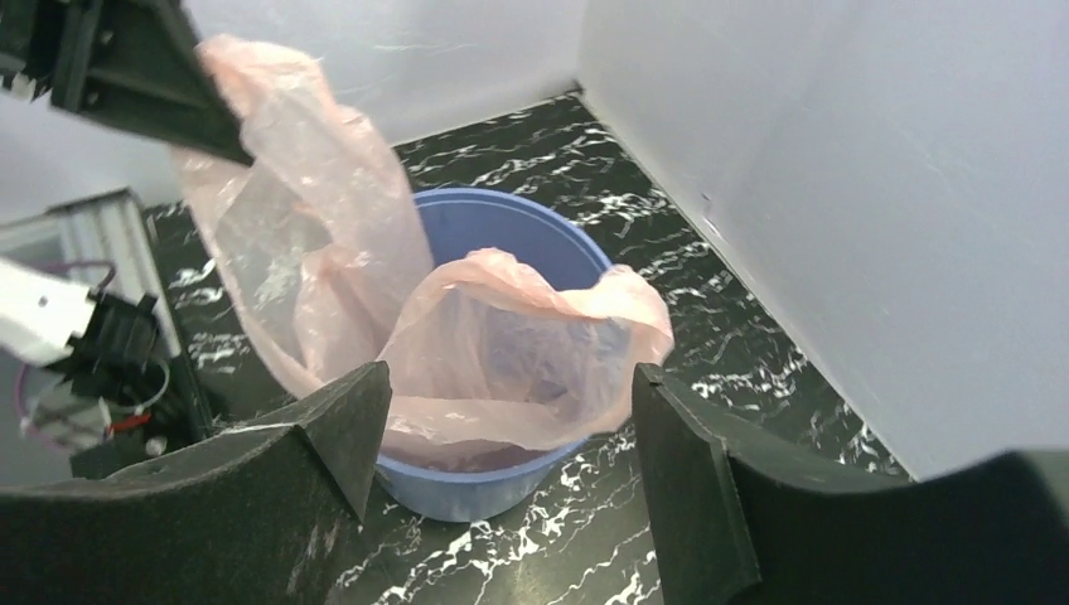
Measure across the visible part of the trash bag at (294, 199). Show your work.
Real size ≈ 11.7 cm
Endpoints: (204, 242), (394, 153)
Size in pixels = √((394 - 204)² + (242 - 153)²) = 210 px
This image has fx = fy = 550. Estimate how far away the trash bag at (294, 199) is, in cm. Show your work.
Distance = focal length × real size / size in pixels = 550 × 11.7 / 210 = 30.6 cm
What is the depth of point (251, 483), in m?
0.076
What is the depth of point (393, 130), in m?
0.868
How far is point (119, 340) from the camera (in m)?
0.502
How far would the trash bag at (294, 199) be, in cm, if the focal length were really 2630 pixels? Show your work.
Distance = focal length × real size / size in pixels = 2630 × 11.7 / 210 = 146.5 cm
